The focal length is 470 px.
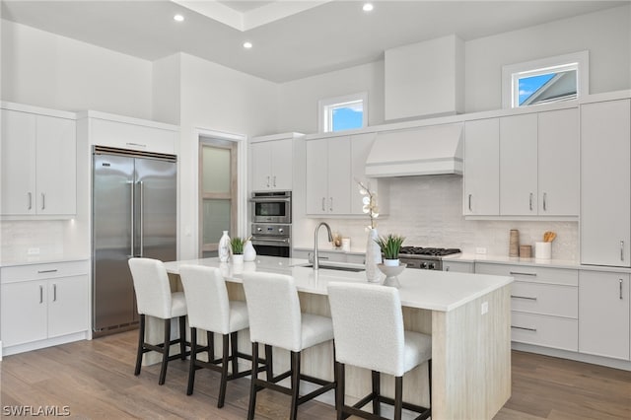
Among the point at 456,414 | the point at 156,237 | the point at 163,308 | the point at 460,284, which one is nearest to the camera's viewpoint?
the point at 456,414

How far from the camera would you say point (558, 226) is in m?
4.86

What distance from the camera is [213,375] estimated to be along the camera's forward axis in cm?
393

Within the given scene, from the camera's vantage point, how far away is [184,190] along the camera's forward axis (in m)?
5.98

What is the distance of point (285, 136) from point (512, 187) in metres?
3.05

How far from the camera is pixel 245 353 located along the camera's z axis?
393 cm

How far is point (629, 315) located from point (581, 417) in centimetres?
134

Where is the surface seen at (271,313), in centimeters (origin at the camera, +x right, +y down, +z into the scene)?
(-28, 65, 296)

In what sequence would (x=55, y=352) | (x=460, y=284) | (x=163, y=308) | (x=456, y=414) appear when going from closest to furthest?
(x=456, y=414)
(x=460, y=284)
(x=163, y=308)
(x=55, y=352)

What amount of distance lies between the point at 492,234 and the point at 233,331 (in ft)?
10.7

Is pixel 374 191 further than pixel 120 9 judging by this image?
Yes

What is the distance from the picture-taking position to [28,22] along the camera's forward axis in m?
5.01

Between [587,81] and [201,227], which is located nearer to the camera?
[587,81]

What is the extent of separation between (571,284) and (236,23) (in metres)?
4.35

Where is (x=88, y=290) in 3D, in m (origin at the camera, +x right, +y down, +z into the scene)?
(-2.48, 0.88, 5.09)

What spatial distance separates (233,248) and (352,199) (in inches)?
85.6

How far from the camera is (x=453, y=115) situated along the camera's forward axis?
206 inches

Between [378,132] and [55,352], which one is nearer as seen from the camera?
[55,352]

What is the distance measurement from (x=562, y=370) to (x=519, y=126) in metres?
2.35

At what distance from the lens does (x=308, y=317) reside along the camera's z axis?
10.6 feet

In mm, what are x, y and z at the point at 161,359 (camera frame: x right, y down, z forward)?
(-1405, 1360, 4242)

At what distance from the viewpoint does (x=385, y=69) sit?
581 centimetres

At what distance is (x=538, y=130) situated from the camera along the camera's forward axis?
4.64 meters
